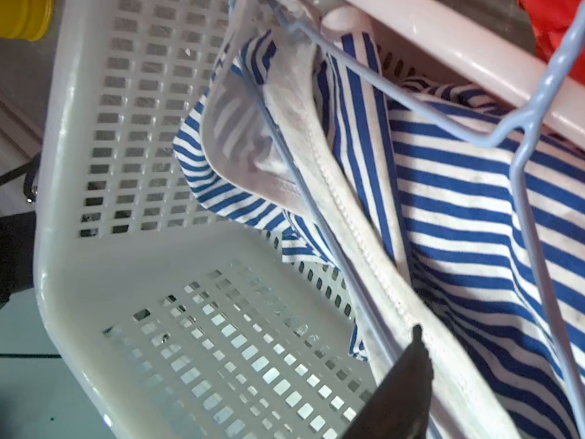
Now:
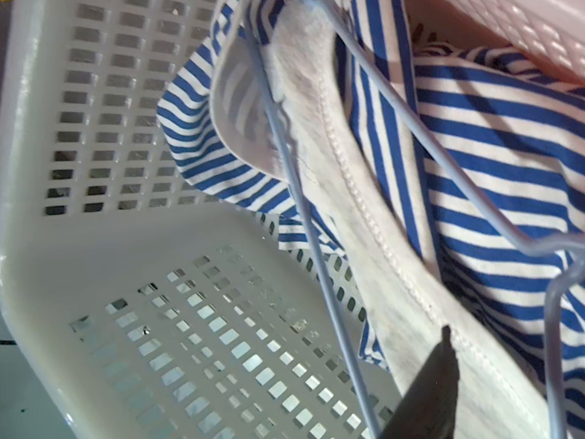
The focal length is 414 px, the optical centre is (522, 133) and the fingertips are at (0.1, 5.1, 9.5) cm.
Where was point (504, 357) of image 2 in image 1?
[460, 352]
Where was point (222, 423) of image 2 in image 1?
[233, 417]
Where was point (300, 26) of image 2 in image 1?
[289, 68]
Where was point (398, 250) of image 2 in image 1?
[375, 255]
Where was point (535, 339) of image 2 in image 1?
[497, 330]
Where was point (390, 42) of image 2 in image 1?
[365, 81]
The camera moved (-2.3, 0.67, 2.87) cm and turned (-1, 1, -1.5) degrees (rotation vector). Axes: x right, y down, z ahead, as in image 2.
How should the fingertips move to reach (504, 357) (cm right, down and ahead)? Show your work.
In image 1: (460, 352)
Lens distortion: small
Without the rotation = (460, 352) rotated by (1, -1, 1.5) degrees = (448, 342)
Disparity in x = 448 − 504 = -56 px
Pixels from centre = 448 − 522 = -74 px
Depth = (focal length × move right − pixels from centre × move ahead) / disparity = (414 × (-2.3) − (-74) × 2.87) / (-56) = (-952.2 − (-212.38)) / (-56) = -739.82 / (-56) = 13.2 cm
Right of the camera ≈ -0.6 cm
Down from the camera ≈ 6.7 cm
Offset = (right, down, depth) − fingertips = (-0.6, 6.7, 13.2) − (0.1, 5.1, 9.5) = (-0.7, 1.6, 3.7) cm
Between the fingers? no
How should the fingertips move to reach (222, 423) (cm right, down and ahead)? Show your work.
In image 1: (233, 417)
Lens distortion: small, but non-square pixels can throw off triangulation
Depth ≈ 20.6 cm
Right of the camera ≈ -14.9 cm
Down from the camera ≈ 13.5 cm
Offset = (right, down, depth) − fingertips = (-14.9, 13.5, 20.6) − (0.1, 5.1, 9.5) = (-15.0, 8.4, 11.1) cm
Between the fingers? no
